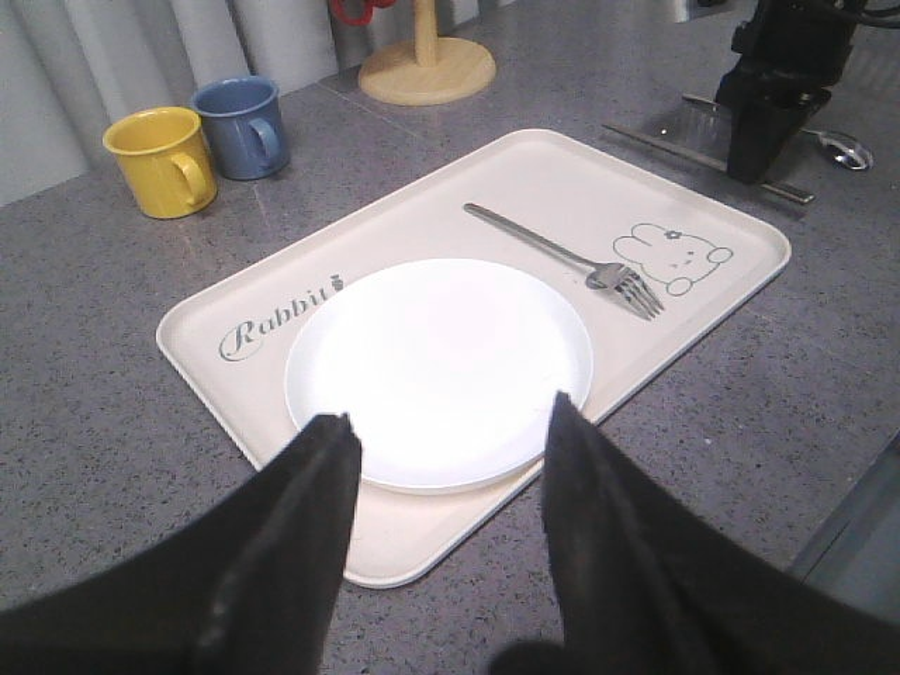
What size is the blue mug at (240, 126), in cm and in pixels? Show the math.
Physical size ≈ 9.1 cm
Edges: (231, 79), (250, 179)
Apparent size = √((250 - 231)² + (179 - 79)²) = 102 px
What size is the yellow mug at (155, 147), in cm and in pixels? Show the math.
Physical size ≈ 9.3 cm
Edges: (146, 110), (173, 217)
Apparent size = √((173 - 146)² + (217 - 110)²) = 110 px
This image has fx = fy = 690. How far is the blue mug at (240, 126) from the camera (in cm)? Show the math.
Depth = focal length · physical size / apparent size = 690 · 9.1 / 102 = 61.6 cm
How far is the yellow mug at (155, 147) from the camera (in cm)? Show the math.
Depth = focal length · physical size / apparent size = 690 · 9.3 / 110 = 58.3 cm
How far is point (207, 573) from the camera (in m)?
0.072
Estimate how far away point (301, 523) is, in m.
0.091
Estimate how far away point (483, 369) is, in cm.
42.2
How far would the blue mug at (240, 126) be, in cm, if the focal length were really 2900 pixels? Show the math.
Depth = focal length · physical size / apparent size = 2900 · 9.1 / 102 = 258.7 cm
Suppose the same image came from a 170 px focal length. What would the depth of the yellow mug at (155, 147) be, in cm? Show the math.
Depth = focal length · physical size / apparent size = 170 · 9.3 / 110 = 14.4 cm
